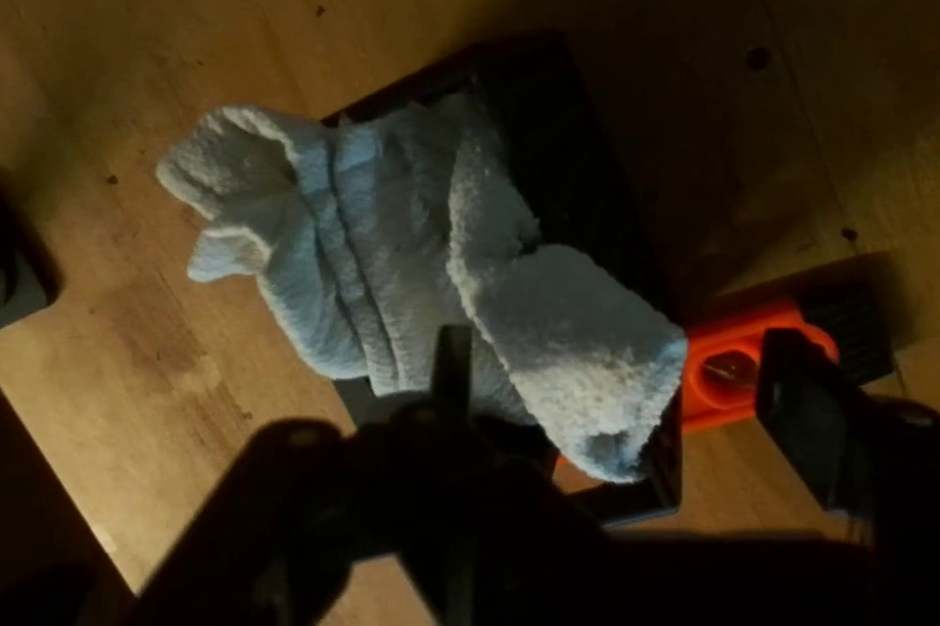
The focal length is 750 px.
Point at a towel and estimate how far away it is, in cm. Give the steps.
Pixel: (376, 224)
Edges: (170, 150), (685, 344)
Apparent size = √((685 − 170)² + (344 − 150)²) = 550 px
True size ≈ 12.6 cm
Distance = focal length × true size ÷ apparent size = 750 × 12.6 ÷ 550 = 17.2 cm
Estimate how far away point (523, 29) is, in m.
0.301
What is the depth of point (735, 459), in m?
0.336
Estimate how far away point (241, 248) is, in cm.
17.7
